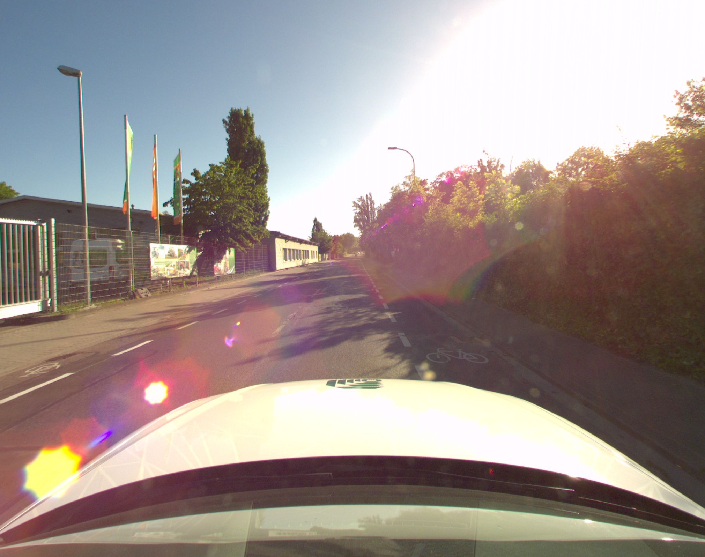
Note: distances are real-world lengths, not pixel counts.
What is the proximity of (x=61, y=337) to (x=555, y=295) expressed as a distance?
34.7 feet

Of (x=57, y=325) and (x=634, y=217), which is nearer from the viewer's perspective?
(x=634, y=217)

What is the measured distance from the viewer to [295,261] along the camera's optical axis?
1678 inches

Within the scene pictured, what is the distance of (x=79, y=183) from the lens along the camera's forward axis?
34.0 feet

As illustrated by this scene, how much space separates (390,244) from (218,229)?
28.0 meters

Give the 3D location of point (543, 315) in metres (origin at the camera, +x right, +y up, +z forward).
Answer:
(3.95, -0.73, 7.12)

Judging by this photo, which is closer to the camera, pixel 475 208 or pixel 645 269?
pixel 645 269

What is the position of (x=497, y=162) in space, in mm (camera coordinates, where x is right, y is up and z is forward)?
(4084, 3242, 9386)

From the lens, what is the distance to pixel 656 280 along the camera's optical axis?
4813 millimetres

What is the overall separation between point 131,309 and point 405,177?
2068 centimetres

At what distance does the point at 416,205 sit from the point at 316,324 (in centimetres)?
1665

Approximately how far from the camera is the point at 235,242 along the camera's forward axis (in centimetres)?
1937

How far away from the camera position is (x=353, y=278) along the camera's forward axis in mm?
19808

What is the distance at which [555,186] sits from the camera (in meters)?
6.88

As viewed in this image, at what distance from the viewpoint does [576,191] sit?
247 inches

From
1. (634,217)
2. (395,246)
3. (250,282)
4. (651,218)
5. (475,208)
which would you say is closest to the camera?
(651,218)

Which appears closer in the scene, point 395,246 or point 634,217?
point 634,217

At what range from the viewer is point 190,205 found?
66.7 feet

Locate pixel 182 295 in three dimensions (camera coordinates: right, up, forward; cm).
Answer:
(-712, -66, 1420)

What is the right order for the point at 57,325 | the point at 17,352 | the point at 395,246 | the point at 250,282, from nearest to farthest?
1. the point at 17,352
2. the point at 57,325
3. the point at 250,282
4. the point at 395,246

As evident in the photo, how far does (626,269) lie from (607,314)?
857mm

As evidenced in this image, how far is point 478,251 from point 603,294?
5542 mm

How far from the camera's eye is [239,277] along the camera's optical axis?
2260cm
